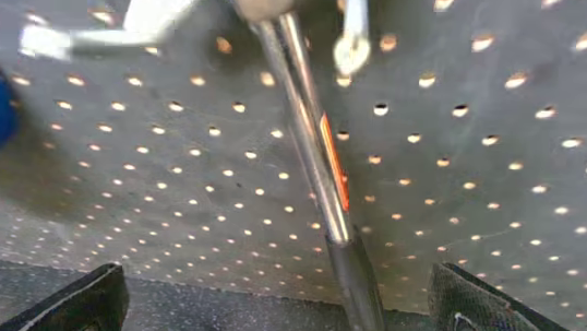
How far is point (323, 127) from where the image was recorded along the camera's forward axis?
12.6 cm

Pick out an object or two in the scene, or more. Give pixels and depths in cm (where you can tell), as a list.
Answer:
- hammer (312, 162)
- pegboard (498, 179): 15.0 cm
- metal hook (350, 25): 10.5 cm

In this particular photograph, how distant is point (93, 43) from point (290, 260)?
0.536 feet

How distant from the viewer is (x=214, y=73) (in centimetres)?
12.7

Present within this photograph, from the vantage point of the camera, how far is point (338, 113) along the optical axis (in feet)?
0.44

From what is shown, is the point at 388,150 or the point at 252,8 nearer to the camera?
the point at 252,8

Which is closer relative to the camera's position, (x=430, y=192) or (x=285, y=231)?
(x=430, y=192)

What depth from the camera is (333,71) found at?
121 mm

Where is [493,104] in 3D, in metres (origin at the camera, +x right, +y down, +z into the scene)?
(0.067, -0.021, 0.122)

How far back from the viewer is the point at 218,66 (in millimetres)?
124

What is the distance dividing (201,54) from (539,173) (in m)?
0.14

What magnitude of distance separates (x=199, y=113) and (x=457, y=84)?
9.5cm

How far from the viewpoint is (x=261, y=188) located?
0.17m

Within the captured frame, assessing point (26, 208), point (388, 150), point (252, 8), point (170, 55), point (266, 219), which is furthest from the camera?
point (26, 208)

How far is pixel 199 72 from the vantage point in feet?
0.42

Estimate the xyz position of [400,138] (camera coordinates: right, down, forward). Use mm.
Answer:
(41, -11, 139)

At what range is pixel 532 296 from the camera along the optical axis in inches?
8.64

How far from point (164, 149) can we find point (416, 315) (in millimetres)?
206
